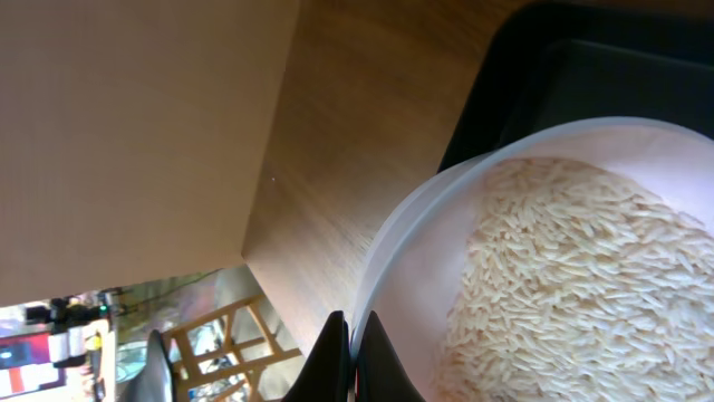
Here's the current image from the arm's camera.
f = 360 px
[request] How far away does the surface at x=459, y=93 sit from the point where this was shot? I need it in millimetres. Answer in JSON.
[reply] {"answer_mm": 265}
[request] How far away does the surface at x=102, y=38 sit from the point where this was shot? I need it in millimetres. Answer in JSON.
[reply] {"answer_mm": 315}
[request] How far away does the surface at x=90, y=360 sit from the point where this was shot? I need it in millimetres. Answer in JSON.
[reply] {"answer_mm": 1612}
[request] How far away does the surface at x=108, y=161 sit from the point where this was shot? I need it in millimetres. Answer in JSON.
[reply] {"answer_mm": 373}
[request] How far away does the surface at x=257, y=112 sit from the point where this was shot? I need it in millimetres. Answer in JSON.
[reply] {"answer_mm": 449}
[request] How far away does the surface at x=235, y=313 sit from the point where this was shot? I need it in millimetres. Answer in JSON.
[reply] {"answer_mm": 1666}
